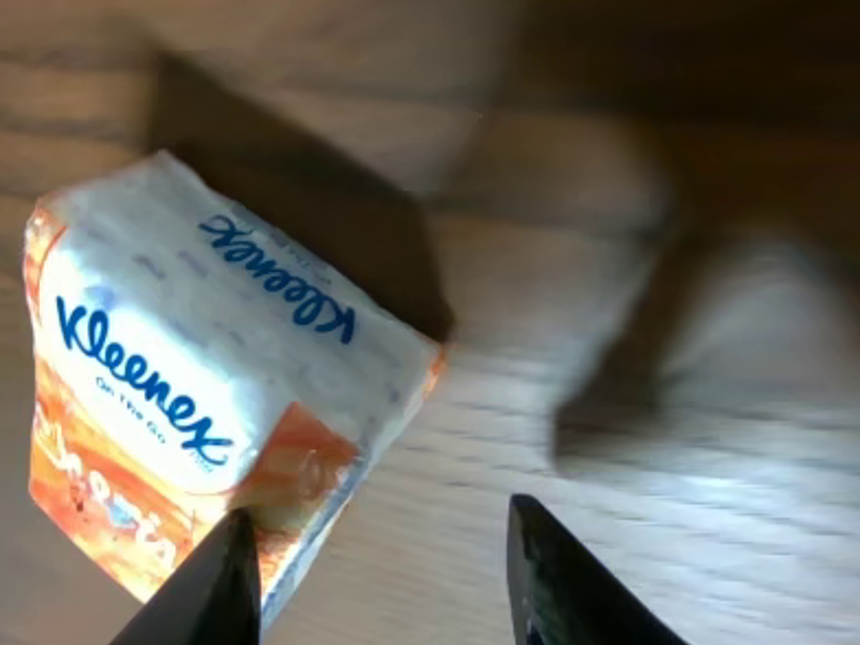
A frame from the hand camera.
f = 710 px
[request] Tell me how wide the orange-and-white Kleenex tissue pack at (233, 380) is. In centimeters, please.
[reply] around 5.1 centimeters
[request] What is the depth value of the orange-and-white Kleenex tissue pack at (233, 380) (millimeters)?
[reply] around 86 millimeters
